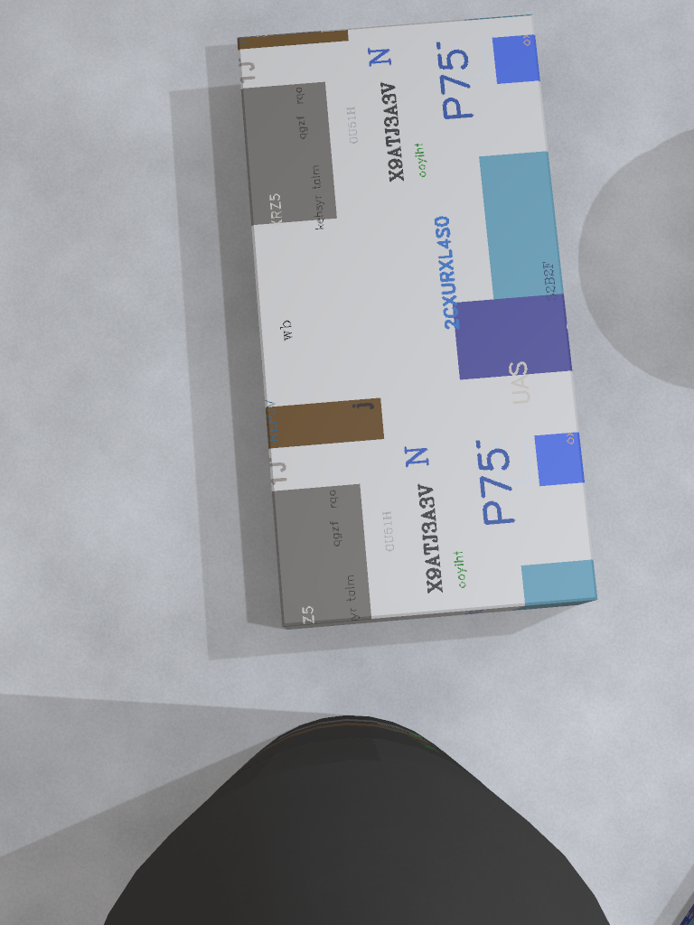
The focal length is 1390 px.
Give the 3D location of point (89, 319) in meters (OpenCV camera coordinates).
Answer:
(-0.087, -0.049, 0.470)

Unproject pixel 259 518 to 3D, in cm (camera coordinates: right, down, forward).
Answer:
(-2.9, 1.9, 46.0)

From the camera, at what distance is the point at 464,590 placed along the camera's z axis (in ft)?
1.38

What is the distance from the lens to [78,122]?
0.48 meters

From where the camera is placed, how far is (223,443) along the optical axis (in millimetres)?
464

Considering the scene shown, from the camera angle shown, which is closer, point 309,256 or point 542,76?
point 309,256

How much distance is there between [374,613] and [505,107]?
0.17 metres

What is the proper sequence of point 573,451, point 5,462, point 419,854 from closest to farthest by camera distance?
point 419,854 → point 573,451 → point 5,462

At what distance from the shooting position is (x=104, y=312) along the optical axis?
47.0 centimetres

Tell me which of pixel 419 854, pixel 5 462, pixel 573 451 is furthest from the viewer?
pixel 5 462

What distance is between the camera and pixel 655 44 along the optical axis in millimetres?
485

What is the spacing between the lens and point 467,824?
0.21 m

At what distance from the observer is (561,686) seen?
452mm

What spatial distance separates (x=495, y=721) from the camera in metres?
0.45

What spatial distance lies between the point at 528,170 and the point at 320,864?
0.960 feet

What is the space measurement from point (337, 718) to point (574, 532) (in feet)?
0.30

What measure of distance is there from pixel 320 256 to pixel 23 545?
13.7 centimetres

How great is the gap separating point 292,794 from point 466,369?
23.5cm

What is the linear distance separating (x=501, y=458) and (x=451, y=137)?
104 mm

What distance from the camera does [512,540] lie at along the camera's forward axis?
422 millimetres

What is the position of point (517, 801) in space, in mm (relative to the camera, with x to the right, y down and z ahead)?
(55, 109, 446)

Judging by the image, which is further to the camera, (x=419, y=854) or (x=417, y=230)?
(x=417, y=230)

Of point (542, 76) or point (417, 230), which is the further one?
point (542, 76)
